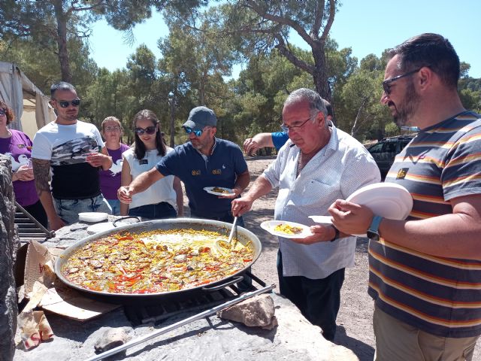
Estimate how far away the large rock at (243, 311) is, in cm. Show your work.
Edges: (217, 315), (273, 301)
True span ≈ 26.5 cm
Apparent span = √((273 - 217)² + (315 - 301)²) = 58 px
Focal length ≈ 340 px
Distance = focal length · true span / apparent span = 340 · 26.5 / 58 = 155.3 cm
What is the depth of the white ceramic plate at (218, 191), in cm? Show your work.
Edges: (203, 189), (233, 192)
True span ≈ 25.4 cm
Apparent span = √((233 - 203)² + (192 - 189)²) = 30 px
Distance = focal length · true span / apparent span = 340 · 25.4 / 30 = 287.9 cm
